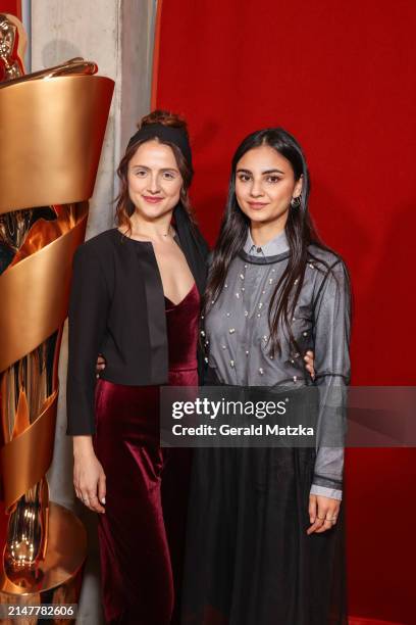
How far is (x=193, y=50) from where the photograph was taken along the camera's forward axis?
2.24 metres

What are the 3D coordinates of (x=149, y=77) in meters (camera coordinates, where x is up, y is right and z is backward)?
(0.71, -0.18, -2.23)

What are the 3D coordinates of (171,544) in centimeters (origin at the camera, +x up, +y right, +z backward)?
(-54, -8, -174)

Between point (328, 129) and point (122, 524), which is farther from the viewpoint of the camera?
point (328, 129)

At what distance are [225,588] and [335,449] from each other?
1.45ft

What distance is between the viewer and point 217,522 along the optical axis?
64.7 inches

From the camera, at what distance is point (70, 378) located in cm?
158

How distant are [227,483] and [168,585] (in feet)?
0.98

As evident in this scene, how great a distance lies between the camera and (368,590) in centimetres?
242

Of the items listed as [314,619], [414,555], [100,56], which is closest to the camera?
[314,619]

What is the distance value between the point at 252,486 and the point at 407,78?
1.27 meters

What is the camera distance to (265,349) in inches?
60.6

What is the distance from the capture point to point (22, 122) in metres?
1.47

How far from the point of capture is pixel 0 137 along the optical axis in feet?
4.85

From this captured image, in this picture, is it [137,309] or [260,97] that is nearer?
[137,309]

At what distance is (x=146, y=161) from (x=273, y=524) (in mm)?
812

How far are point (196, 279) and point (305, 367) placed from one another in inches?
13.0

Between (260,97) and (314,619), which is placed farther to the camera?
(260,97)

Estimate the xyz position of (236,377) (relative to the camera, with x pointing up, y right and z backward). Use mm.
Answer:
(-138, 60, -1581)

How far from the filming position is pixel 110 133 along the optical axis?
204 centimetres

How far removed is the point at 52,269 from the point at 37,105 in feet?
1.10

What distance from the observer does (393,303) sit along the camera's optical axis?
88.7 inches

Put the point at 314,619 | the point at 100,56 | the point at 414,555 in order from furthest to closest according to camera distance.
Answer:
the point at 414,555 → the point at 100,56 → the point at 314,619
